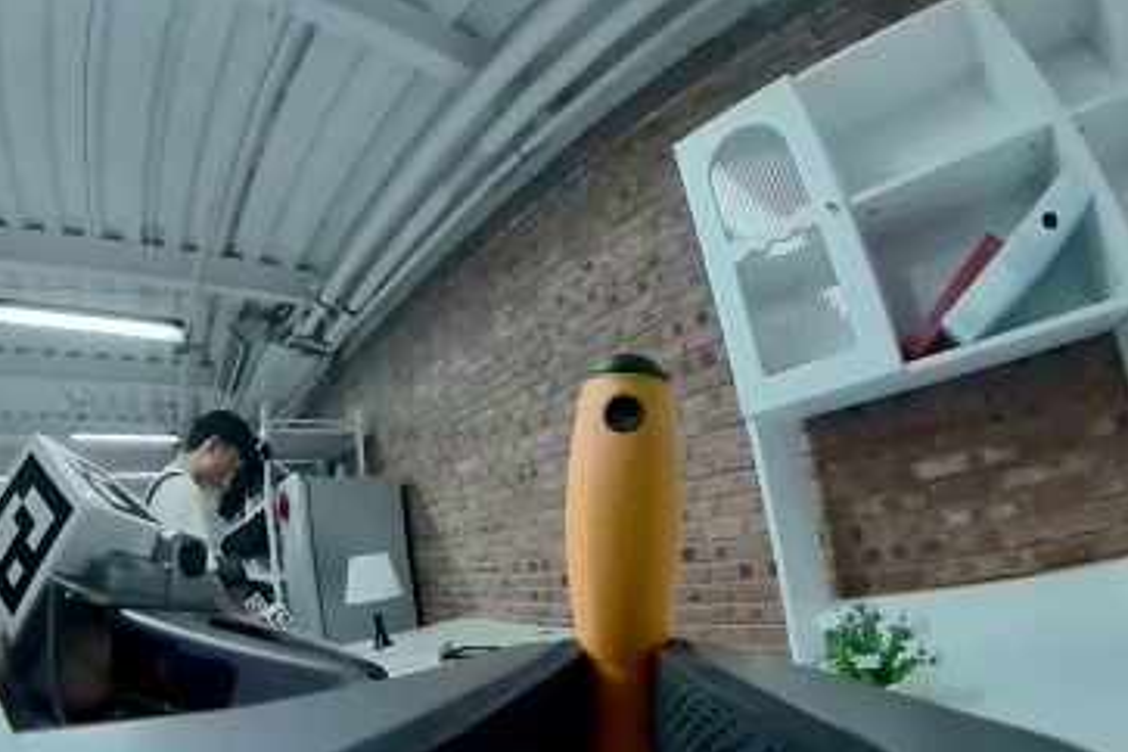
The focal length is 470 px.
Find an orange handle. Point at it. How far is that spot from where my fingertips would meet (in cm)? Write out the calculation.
Where the fingertips would meet: at (598, 639), depth ≈ 10.7 cm
Orange handle: at (626, 483), depth ≈ 10.5 cm
Forward = object depth − fingertip depth = 10.5 − 10.7 = -0.2 cm
Right of the fingertips ≈ 0.7 cm
Down from the fingertips ≈ -3.9 cm
Distance = √(forward² + right² + down²) = √((-0.2)² + 0.7² + (-3.9)²) = 4.0 cm
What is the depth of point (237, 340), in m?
2.703
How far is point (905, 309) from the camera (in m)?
0.902
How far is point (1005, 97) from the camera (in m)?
0.671
